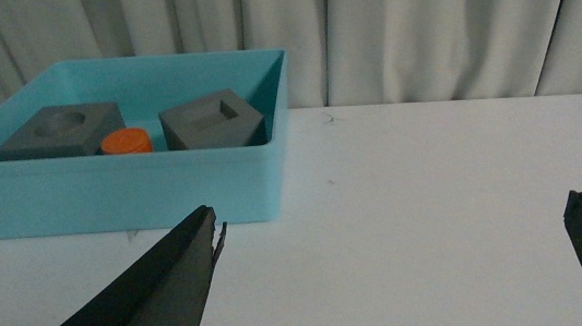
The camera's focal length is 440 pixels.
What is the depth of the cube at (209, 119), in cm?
48.4
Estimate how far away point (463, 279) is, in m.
0.394
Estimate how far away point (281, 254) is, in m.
0.423
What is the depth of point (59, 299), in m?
0.384
